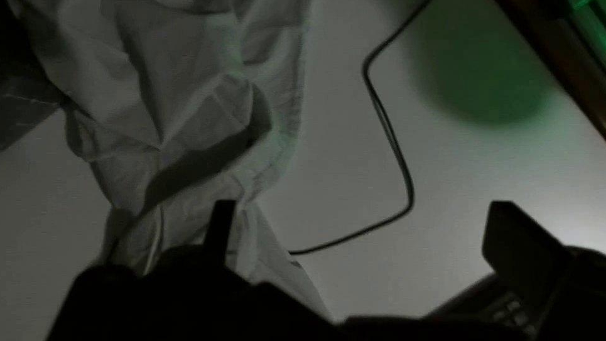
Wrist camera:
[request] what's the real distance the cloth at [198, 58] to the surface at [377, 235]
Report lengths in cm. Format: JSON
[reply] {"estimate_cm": 28.0}
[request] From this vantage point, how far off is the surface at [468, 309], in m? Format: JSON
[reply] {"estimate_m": 0.544}
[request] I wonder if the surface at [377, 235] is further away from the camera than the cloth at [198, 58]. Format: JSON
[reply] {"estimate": true}
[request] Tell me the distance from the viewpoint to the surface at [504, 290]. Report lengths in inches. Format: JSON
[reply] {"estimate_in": 21.5}
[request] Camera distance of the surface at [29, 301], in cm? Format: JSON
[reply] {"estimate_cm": 52.1}
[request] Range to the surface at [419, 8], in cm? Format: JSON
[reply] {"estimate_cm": 51.8}
